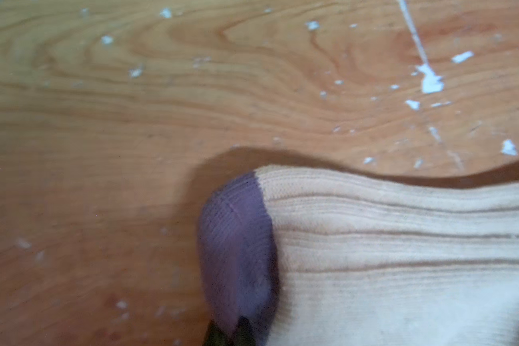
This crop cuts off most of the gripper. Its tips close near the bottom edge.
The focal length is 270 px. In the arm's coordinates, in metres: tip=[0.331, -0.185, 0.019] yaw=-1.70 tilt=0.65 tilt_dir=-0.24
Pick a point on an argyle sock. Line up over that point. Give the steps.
Argyle sock: at (424, 300)
Going straight down, the gripper lands at: (227, 329)
Gap right in the picture ≈ 0.071 m
Gap up in the picture ≈ 0.010 m
Picture right, in the arm's axes = (cos(yaw), sin(yaw)) = (cos(-1.70), sin(-1.70)) = (-0.129, -0.992)
Picture up, in the arm's axes = (-sin(yaw), cos(yaw)) = (0.992, -0.129)
Move = gap right · picture right + gap up · picture up = 0.071 · (-0.129, -0.992) + 0.010 · (0.992, -0.129) = (0.001, -0.072) m
Target = tip + move = (0.331, -0.185) + (0.001, -0.072) = (0.332, -0.257) m
Length of the move = √(0.001² + (-0.072)²) = 0.072 m
Lined up already (within 0.02 m)? 0.072 ≥ 0.02, so no
